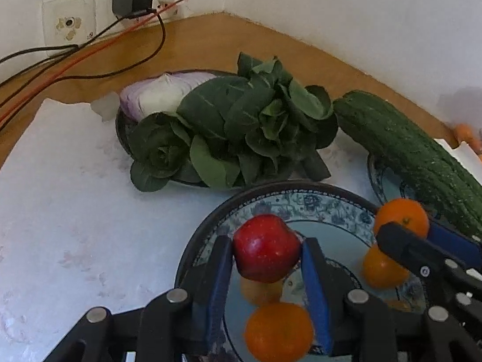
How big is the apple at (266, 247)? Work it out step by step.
Physical size ~ 3.0 cm
Edge pixels: (240, 274), (288, 226)
Size in the image = sqrt((288 - 240)**2 + (274 - 226)**2) = 68 px
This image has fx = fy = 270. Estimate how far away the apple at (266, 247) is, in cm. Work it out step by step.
Distance = focal length * physical size / size in the image = 270 * 3.0 / 68 = 11.9 cm
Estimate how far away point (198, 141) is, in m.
0.176
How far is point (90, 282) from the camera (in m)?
0.129
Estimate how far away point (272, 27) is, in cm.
52.6
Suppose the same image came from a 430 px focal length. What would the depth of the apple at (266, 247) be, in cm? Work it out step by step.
Distance = focal length * physical size / size in the image = 430 * 3.0 / 68 = 19.0 cm
